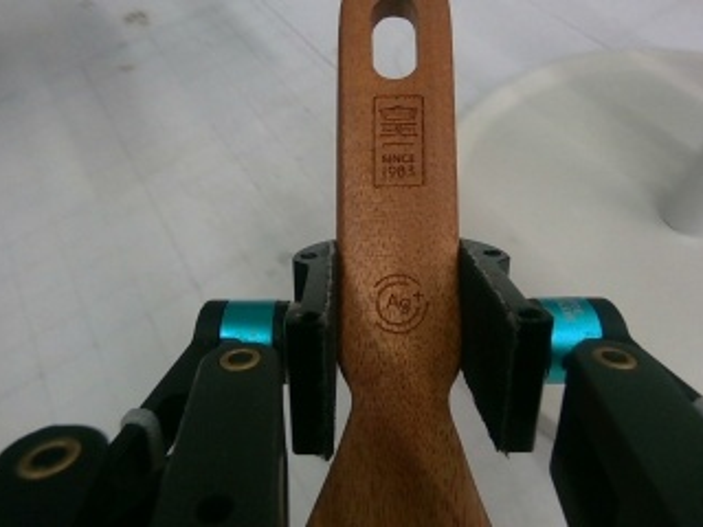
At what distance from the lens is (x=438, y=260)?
87 millimetres

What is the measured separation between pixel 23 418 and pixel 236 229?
0.114m

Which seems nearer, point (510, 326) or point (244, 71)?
point (510, 326)

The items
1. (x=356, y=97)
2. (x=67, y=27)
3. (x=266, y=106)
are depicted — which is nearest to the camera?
(x=356, y=97)

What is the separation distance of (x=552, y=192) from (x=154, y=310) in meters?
0.177

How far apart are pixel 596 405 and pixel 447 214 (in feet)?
0.135

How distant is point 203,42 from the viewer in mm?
306

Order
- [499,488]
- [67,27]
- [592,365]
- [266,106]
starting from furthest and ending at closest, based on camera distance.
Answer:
[67,27] > [266,106] > [499,488] > [592,365]

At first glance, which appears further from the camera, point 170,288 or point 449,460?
point 170,288

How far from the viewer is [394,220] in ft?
0.287

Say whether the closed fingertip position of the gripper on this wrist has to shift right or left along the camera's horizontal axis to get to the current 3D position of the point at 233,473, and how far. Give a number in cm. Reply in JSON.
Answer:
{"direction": "left", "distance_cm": 2.0}

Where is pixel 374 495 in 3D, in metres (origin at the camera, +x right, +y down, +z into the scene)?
(0.004, 0.037, 0.077)

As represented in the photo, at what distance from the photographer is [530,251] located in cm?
18.7

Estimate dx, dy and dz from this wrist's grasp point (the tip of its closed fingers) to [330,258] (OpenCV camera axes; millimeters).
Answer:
(-12, -7, -25)

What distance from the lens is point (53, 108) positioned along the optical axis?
0.941 ft

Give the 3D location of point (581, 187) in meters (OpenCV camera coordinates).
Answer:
(0.096, -0.032, 0.200)

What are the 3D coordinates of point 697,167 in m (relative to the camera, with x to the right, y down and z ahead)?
(0.120, -0.033, 0.165)

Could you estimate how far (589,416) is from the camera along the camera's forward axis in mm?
63

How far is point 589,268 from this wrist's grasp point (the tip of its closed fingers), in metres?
0.107

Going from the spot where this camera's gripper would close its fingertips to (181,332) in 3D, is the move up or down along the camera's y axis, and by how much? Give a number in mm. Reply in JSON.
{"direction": "down", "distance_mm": 22}

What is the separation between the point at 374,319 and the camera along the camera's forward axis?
8.4cm

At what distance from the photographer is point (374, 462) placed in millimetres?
79

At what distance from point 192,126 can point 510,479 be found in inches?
9.09

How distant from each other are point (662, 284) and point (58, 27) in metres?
0.401

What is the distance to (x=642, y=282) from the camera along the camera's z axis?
175mm

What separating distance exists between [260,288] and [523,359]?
0.150 meters

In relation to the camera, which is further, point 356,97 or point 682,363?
point 682,363
